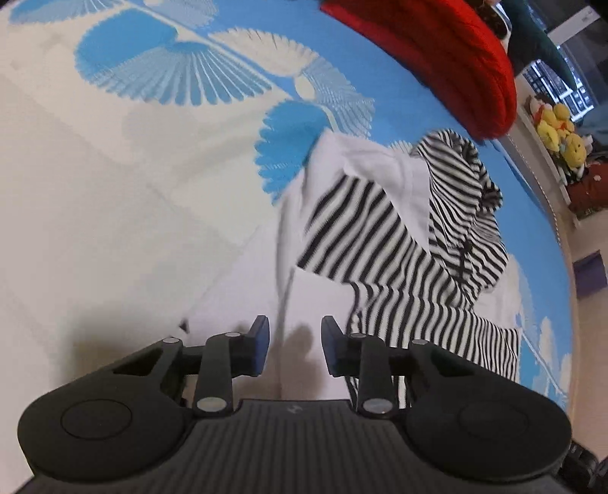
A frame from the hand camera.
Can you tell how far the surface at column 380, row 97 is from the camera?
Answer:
42.3 cm
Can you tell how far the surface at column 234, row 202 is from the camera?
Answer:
23.1 cm
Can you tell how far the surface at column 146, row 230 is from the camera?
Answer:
18.9 cm
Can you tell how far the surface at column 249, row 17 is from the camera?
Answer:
34.1 cm
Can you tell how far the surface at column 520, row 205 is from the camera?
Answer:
66.0 cm
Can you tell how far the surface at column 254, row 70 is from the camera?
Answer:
29.7 cm
